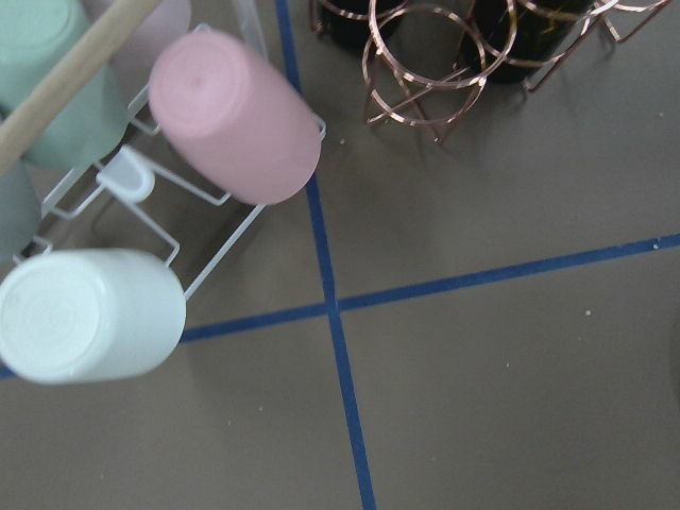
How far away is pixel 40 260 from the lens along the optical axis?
0.722 ft

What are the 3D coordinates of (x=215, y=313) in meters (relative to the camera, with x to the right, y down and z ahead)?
(-0.096, 0.043, 0.380)

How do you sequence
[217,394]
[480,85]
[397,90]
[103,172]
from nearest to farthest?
[103,172] → [480,85] → [217,394] → [397,90]

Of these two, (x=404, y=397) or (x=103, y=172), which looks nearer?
(x=103, y=172)

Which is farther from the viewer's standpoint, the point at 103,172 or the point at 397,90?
the point at 397,90

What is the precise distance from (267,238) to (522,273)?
0.665ft

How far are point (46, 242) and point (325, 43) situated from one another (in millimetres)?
269

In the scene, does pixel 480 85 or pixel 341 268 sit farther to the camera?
pixel 341 268

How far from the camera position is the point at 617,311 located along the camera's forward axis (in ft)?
1.28

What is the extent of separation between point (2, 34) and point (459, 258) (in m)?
0.32

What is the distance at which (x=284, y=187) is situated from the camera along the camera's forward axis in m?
0.31

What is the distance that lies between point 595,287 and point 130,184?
34.5cm

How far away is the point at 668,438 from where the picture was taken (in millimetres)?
380

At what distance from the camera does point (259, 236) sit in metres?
0.39

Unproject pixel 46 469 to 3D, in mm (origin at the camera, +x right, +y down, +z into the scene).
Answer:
(-219, 157, 365)

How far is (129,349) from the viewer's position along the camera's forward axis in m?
0.24

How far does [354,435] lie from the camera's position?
374 millimetres

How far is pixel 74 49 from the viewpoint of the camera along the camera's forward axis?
228 mm

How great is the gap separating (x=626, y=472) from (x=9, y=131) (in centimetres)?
46.0

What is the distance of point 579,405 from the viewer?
1.251 ft

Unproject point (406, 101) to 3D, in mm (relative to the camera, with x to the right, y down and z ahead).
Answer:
(53, -126, 397)

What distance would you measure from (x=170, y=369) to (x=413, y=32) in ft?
1.08

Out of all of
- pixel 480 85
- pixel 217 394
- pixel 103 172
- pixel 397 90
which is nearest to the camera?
pixel 103 172
